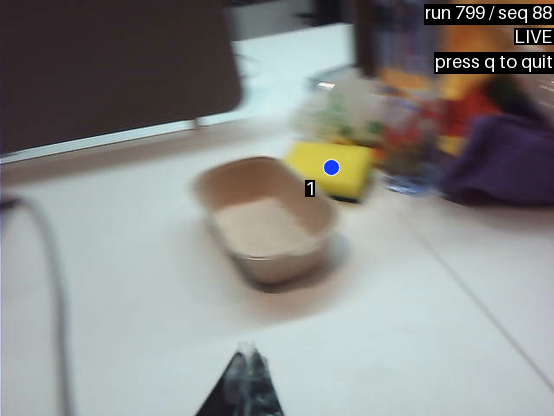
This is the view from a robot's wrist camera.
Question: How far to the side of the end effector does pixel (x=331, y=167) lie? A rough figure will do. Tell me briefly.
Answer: That's 0.06 meters right.

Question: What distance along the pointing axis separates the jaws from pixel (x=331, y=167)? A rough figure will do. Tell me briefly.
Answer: Approximately 0.35 meters.

